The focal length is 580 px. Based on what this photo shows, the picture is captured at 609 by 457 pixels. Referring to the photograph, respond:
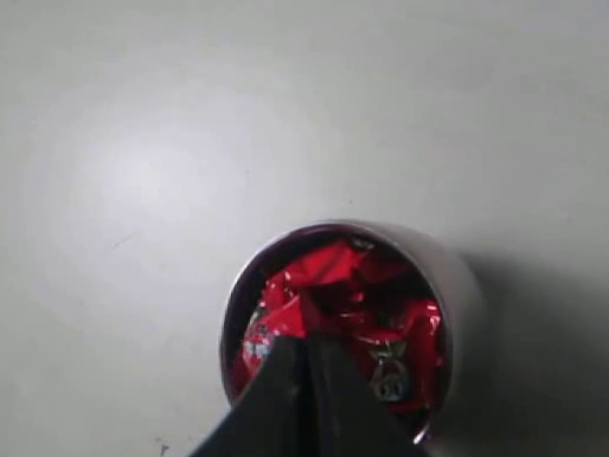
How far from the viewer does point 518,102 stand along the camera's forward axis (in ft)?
0.705

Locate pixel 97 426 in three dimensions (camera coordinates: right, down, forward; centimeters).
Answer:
(-9.8, 9.4, 28.1)

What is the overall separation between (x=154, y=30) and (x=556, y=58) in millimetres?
192

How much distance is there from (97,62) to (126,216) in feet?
0.289

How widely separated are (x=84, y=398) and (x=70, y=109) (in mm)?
151

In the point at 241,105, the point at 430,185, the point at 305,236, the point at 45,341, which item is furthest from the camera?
the point at 45,341

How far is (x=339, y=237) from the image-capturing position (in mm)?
165

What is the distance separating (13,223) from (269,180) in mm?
160

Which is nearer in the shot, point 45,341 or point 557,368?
point 557,368

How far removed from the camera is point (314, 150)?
0.249 metres

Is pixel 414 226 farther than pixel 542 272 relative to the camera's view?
Yes

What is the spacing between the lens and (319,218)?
24.4cm

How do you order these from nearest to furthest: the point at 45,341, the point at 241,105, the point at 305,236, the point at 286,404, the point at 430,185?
the point at 286,404
the point at 305,236
the point at 430,185
the point at 241,105
the point at 45,341

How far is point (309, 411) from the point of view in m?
0.094

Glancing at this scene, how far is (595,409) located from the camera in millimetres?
192

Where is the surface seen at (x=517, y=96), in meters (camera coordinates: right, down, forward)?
(0.078, -0.049, 0.215)

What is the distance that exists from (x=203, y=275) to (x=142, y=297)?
0.035m

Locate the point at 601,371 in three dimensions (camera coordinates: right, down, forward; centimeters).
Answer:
(9.7, 4.7, 19.3)

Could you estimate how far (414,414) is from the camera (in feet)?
0.480

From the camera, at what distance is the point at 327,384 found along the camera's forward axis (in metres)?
0.093

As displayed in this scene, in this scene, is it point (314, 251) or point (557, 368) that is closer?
point (314, 251)

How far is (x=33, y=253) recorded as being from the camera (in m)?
0.314

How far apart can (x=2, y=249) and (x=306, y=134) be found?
18.9 centimetres
